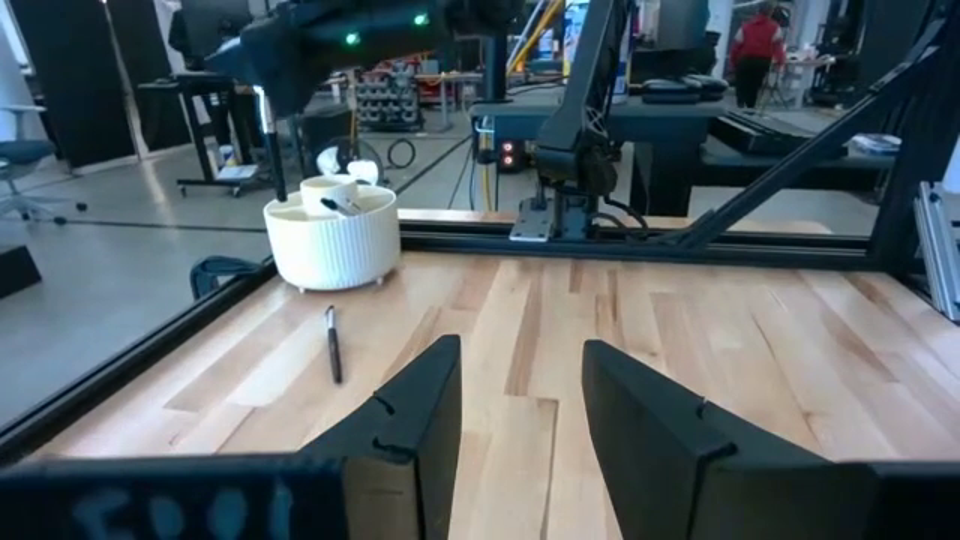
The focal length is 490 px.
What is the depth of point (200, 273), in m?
0.557
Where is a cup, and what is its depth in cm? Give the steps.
Location: (335, 186)
Opposite edges: (301, 199), (356, 191)
Apparent size = √((356 − 301)² + (199 − 191)²) = 56 px
Physical size ≈ 5.9 cm
Distance = focal length × physical size / apparent size = 490 × 5.9 / 56 = 51.6 cm
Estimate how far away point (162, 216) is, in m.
3.517
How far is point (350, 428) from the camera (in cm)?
6.5
